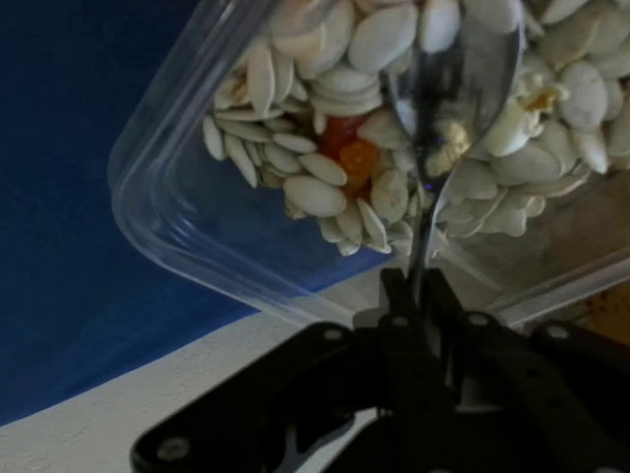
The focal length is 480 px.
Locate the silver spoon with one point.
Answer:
(472, 79)

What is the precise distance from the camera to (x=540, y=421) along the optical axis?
0.271 ft

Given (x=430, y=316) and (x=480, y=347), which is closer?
(x=480, y=347)

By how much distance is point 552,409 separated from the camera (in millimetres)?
86

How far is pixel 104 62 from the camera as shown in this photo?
17.8 centimetres

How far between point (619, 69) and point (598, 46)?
0.01 meters

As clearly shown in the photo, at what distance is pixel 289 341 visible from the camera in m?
0.12

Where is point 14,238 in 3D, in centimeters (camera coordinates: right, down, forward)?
(-14.7, 0.1, 24.0)

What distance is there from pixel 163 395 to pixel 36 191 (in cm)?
41.4

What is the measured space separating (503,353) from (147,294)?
206 millimetres

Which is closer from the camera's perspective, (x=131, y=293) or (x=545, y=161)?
(x=545, y=161)

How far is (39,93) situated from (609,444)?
0.21 m

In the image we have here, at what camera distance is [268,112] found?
0.13 m

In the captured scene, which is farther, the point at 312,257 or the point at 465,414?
the point at 312,257

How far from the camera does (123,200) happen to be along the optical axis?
0.696 feet

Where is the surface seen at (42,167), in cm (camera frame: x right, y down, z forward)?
(-11.7, -3.0, 21.1)

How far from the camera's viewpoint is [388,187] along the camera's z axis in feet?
0.51

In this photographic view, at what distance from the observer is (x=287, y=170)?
0.515 ft
